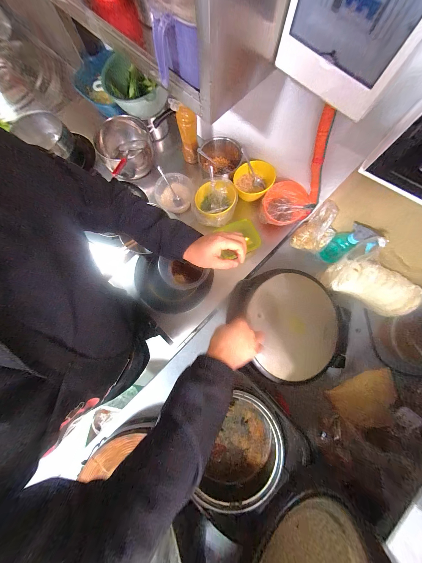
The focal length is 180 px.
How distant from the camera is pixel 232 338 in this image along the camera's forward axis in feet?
1.139

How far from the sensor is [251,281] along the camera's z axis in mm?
508

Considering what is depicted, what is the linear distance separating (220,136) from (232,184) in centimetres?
20.3

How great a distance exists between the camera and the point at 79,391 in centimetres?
29.9

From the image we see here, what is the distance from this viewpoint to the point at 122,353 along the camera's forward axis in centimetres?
42.8

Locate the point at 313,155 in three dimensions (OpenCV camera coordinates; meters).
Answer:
(0.266, -0.327, 0.472)

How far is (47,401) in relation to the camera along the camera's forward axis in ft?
0.754

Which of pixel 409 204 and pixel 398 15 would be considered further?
pixel 409 204

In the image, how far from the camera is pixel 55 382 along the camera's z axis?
239 mm

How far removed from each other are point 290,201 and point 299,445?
65.6 centimetres

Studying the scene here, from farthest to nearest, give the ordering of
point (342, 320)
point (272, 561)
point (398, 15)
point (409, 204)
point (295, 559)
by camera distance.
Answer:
point (342, 320) > point (409, 204) > point (272, 561) > point (295, 559) > point (398, 15)

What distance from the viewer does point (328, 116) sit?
370mm

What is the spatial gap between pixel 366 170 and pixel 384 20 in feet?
0.581

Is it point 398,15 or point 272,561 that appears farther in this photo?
point 272,561

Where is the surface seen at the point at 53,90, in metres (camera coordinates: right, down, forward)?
(-0.641, -0.776, 0.742)

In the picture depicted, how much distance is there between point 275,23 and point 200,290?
24.06 inches

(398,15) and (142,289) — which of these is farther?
(142,289)

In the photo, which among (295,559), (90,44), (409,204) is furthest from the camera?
(90,44)

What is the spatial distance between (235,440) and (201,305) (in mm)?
622

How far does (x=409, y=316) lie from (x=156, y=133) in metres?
1.076

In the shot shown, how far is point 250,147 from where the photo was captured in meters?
0.623

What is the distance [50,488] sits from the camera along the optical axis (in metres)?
0.201

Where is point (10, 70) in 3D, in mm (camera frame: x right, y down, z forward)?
(-784, -823, 712)
